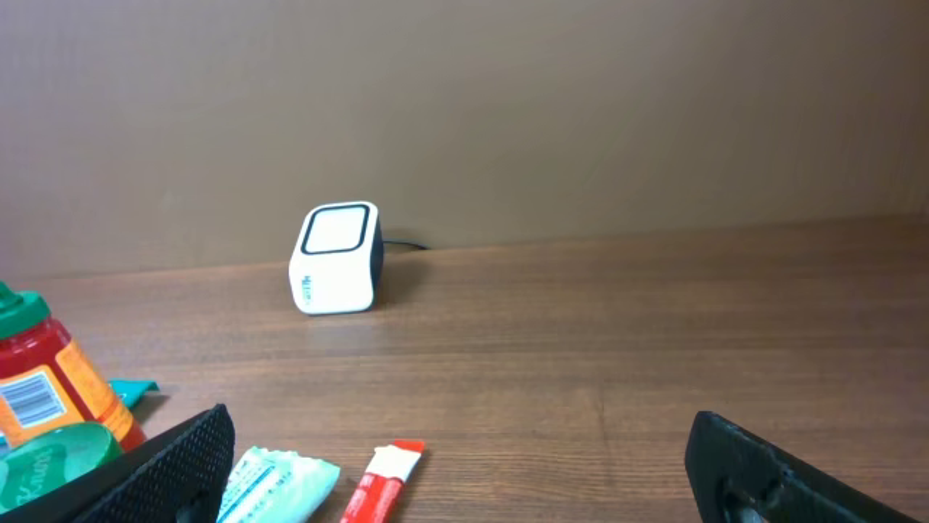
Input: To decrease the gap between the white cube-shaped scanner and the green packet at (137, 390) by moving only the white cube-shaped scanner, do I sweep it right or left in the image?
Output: Left.
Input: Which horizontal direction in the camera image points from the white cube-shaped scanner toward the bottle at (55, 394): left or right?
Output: Left.
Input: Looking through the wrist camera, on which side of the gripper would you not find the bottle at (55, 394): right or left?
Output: Right.
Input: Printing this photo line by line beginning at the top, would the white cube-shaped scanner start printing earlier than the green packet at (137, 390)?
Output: Yes.
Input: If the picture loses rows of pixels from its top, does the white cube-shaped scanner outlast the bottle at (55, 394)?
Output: No.
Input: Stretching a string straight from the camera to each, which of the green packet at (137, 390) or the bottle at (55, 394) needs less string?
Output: The bottle.
